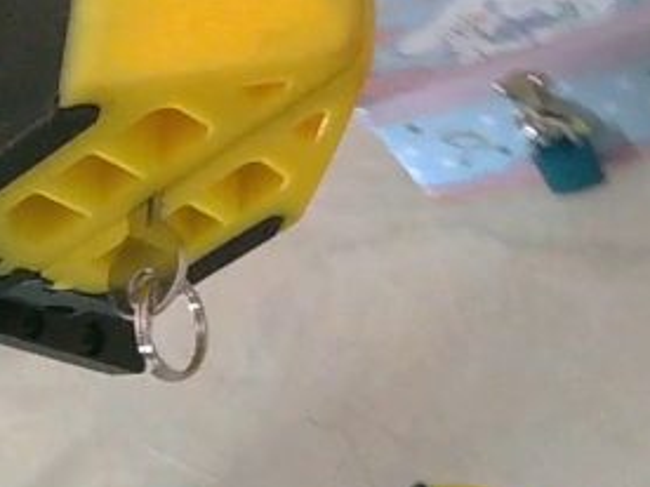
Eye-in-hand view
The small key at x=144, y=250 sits 14cm from the camera.
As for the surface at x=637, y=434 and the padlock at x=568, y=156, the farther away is the padlock at x=568, y=156.
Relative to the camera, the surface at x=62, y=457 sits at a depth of 54cm.
